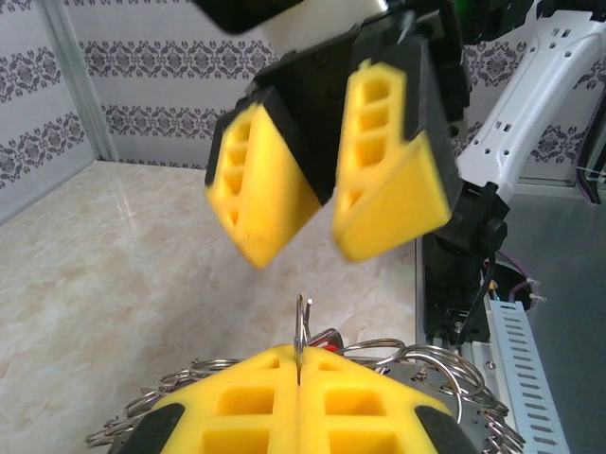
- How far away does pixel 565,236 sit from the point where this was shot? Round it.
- 56 cm.
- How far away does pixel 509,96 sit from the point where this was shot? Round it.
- 39 cm.
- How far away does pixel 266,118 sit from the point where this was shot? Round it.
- 15 cm.
